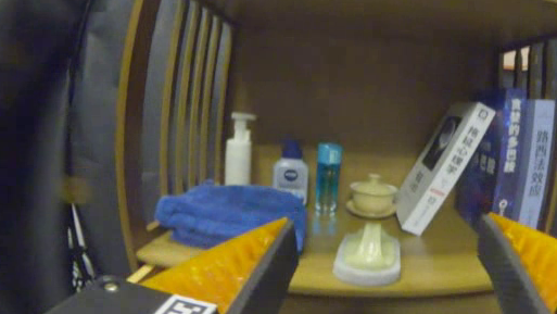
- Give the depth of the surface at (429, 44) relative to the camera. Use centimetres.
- Depth: 59.0 cm.
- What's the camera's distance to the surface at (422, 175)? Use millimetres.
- Roughly 543 mm from the viewpoint.
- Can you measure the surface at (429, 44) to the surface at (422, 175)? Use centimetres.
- I'd say 28.9 cm.
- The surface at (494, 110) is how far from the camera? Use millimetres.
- The depth is 450 mm.
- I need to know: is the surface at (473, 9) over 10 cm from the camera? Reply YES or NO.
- YES.
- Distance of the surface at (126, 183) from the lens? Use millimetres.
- Roughly 373 mm from the viewpoint.
